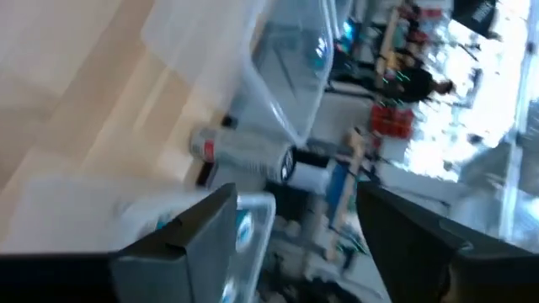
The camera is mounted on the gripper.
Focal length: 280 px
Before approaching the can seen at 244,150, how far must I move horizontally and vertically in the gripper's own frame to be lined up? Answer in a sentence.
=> Move 0.041 m to the left and 0.069 m down.
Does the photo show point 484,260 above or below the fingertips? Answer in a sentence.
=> Point 484,260 appears below the fingertips in the photo.
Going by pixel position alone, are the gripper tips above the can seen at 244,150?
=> No.
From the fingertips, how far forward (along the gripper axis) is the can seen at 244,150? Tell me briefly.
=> 0.237 m more.
